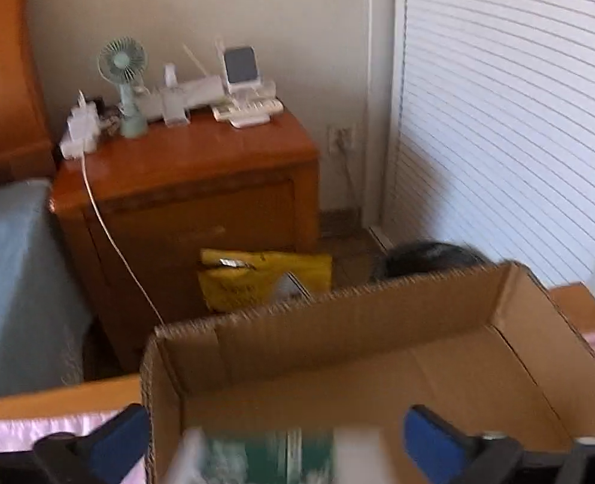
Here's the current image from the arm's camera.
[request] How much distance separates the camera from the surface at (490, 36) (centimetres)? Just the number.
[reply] 72.4
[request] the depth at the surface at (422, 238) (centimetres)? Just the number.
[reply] 115.9
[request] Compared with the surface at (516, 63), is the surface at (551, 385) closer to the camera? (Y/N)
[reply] Y
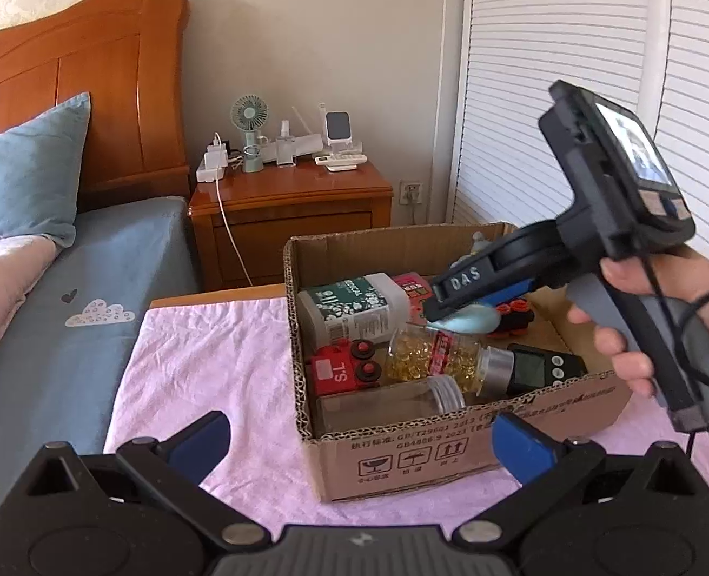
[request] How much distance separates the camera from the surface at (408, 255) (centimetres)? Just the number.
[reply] 43.8
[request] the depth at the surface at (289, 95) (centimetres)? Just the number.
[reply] 111.6
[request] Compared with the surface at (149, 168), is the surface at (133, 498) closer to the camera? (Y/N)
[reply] Y
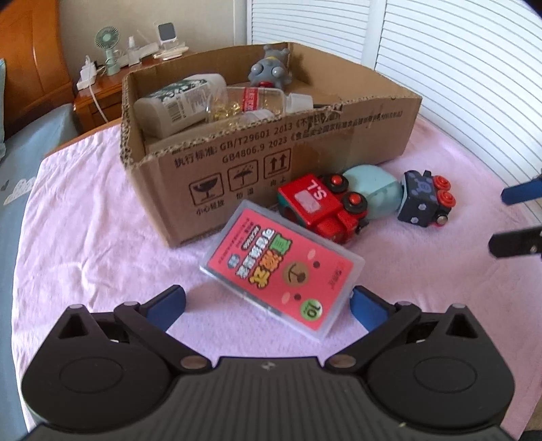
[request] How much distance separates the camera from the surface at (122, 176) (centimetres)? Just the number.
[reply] 22.1
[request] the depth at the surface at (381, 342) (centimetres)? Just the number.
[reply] 6.7
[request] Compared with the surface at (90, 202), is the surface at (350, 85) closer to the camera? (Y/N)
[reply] N
